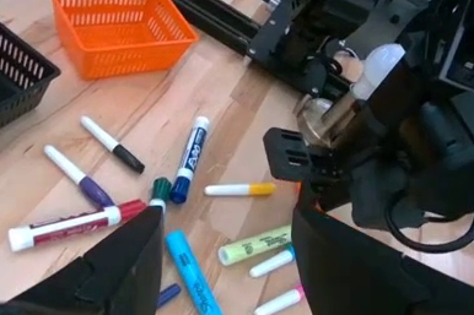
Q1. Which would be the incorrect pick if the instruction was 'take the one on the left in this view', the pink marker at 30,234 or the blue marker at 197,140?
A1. the blue marker

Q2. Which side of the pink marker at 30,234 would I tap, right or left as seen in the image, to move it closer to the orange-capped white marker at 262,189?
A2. left

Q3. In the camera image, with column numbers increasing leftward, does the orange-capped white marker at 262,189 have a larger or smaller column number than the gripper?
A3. smaller

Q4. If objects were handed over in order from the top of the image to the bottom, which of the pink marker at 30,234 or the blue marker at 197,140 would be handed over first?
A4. the blue marker

